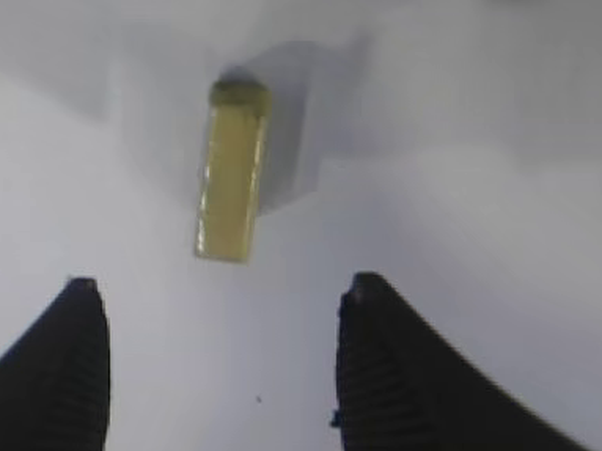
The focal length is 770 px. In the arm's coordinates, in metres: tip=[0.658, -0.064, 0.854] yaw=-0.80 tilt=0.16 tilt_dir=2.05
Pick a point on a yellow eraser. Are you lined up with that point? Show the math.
Yellow eraser: at (241, 104)
Spot straight below the gripper: (238, 209)
Gap right in the image ≈ 0.000 m
Gap up in the image ≈ 0.020 m
Image right, in the arm's axes = (cos(yaw), sin(yaw)) = (cos(-0.80), sin(-0.80)) = (0.697, -0.717)
Image up, in the arm's axes = (-sin(yaw), cos(yaw)) = (0.717, 0.697)
Move = gap right × image right + gap up × image up = 0.000 × (0.697, -0.717) + 0.020 × (0.717, 0.697) = (0.014, 0.014) m
Goal = tip + move = (0.658, -0.064) + (0.014, 0.014) = (0.672, -0.050) m
Length of the move = √(0.014² + 0.014²) = 0.01980 m
Lined up (within 0.02 m)? 0.01980 < 0.02, so yes
